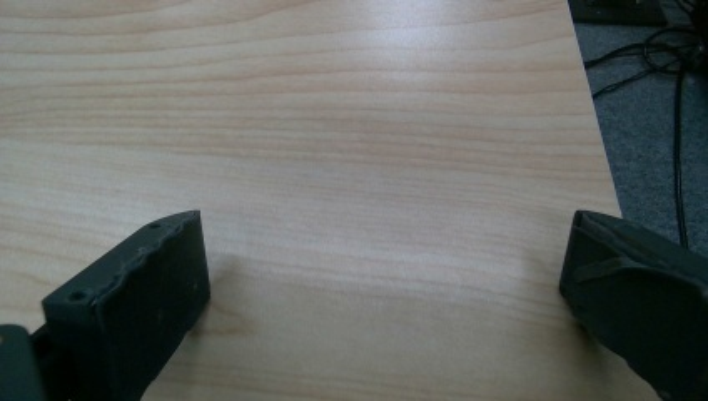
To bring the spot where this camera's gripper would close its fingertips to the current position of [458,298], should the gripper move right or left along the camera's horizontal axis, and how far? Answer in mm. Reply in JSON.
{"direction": "right", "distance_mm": 19}

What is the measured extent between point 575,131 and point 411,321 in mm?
85

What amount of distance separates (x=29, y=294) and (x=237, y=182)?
2.47 inches

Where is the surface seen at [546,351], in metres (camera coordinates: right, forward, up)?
(0.049, 0.091, -0.038)

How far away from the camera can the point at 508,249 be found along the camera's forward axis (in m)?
0.103

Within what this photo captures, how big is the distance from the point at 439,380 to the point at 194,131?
105mm

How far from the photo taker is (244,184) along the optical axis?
113mm

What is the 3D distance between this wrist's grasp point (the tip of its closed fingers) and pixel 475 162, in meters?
0.036

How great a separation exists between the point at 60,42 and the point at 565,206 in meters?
0.191

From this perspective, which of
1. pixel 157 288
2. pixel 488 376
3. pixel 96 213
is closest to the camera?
pixel 157 288

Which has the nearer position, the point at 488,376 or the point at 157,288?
the point at 157,288

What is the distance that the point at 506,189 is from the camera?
11.1cm

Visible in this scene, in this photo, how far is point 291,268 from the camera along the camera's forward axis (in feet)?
0.333

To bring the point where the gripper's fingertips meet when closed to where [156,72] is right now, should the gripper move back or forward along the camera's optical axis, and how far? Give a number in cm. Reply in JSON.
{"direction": "forward", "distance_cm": 2.0}

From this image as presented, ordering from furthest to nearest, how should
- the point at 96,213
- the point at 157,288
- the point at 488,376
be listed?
the point at 96,213 > the point at 488,376 > the point at 157,288

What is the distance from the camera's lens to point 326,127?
12.2 cm

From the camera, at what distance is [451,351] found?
9.1 centimetres

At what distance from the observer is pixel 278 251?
4.08 inches

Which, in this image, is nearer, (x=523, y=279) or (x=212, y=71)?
(x=523, y=279)

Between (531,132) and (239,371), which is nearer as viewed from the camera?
(239,371)

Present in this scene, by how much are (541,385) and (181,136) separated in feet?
0.417

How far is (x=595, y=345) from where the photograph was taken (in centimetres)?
9.1

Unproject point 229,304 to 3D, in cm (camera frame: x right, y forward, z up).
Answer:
(-3.3, 9.7, -2.8)

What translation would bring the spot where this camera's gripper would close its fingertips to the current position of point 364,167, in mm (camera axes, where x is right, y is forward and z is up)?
(-5, 3, 17)

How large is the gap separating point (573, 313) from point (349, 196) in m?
0.067

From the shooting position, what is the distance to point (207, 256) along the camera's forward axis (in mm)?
102

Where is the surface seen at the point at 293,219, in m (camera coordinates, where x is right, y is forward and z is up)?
(-0.018, 0.108, -0.006)
